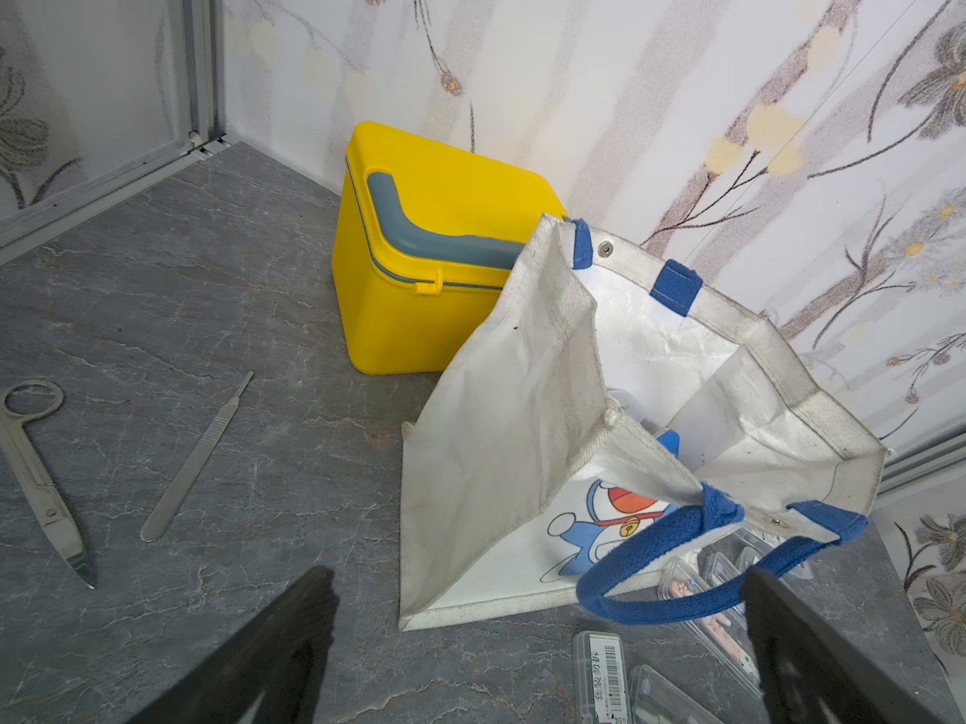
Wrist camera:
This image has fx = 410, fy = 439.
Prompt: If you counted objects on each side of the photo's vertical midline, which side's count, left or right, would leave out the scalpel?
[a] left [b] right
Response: [b]

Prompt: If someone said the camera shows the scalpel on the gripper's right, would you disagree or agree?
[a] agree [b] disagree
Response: [b]

